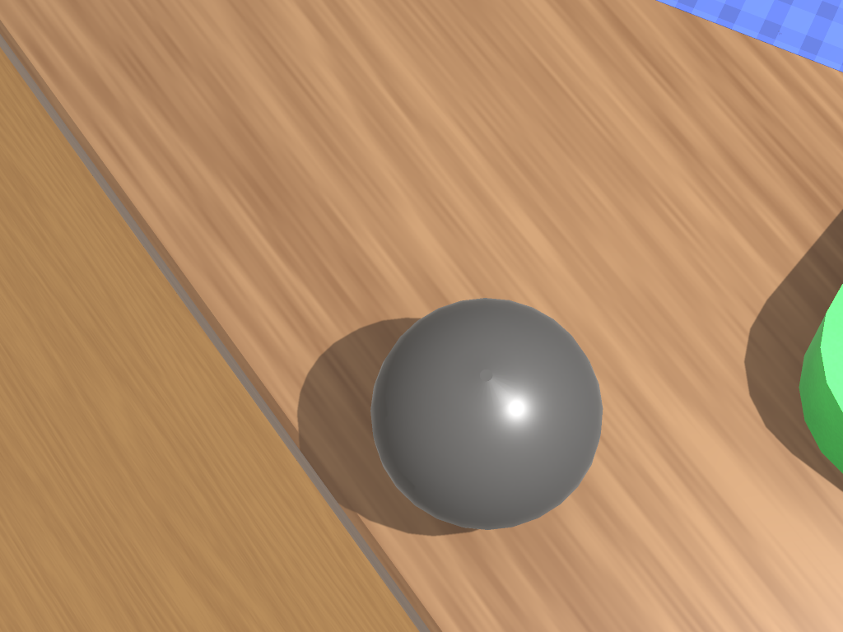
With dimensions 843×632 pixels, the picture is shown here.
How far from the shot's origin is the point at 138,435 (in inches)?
42.74

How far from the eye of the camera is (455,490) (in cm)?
34.0

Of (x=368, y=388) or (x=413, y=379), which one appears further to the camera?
(x=368, y=388)

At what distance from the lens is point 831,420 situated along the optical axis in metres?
0.363

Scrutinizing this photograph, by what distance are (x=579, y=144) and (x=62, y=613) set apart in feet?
2.381

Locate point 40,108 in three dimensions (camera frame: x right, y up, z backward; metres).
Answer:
(-0.272, 0.148, -1.179)

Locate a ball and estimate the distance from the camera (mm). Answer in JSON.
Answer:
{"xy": [486, 414], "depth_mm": 334}

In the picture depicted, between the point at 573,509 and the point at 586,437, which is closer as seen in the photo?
the point at 586,437

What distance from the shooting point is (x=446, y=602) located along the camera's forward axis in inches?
14.54

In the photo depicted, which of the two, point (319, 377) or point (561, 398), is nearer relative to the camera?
point (561, 398)

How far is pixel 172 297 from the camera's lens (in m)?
1.121

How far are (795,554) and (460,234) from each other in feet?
0.359

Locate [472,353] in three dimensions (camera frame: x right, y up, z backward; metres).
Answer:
(0.010, -0.008, -0.338)

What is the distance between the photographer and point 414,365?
0.343 meters

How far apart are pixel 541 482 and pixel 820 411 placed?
7.1cm

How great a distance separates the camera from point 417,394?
339 millimetres

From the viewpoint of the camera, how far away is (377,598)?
104.0 centimetres
